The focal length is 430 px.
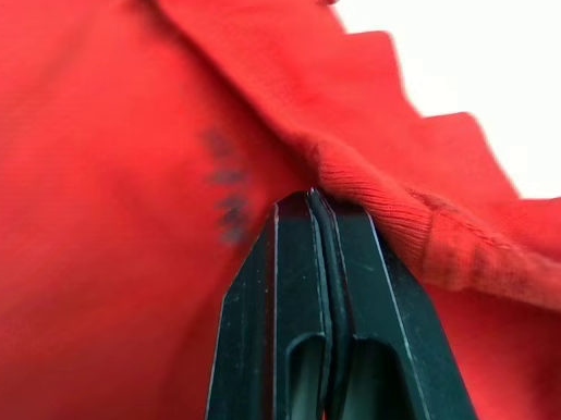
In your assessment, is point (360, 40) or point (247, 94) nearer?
point (247, 94)

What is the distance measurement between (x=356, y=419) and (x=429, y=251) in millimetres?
29

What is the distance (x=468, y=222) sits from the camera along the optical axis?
0.251 ft

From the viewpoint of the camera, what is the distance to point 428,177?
115mm

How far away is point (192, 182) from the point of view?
0.097m

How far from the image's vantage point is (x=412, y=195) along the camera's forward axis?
0.261 ft

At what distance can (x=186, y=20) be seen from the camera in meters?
0.116

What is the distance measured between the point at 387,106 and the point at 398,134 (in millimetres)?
12

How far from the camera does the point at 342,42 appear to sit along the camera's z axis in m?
0.139

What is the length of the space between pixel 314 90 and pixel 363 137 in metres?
0.019

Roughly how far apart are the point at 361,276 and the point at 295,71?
0.246 feet

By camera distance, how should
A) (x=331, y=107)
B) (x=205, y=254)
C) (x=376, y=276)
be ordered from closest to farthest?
(x=376, y=276) → (x=205, y=254) → (x=331, y=107)

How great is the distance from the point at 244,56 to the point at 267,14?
0.024 m

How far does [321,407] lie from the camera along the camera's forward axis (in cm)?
6.4

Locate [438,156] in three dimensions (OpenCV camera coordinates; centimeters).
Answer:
(4.7, -1.6, 12.6)

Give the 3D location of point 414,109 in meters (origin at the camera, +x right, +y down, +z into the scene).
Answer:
(0.043, -0.033, 0.137)

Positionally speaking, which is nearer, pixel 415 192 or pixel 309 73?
pixel 415 192

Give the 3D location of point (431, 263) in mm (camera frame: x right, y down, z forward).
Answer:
(26, 9, 73)

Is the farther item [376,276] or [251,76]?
[251,76]

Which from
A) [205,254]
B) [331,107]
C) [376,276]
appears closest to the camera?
[376,276]

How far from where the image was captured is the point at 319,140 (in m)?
0.091

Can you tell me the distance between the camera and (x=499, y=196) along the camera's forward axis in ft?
0.379

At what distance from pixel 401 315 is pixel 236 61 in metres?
0.081
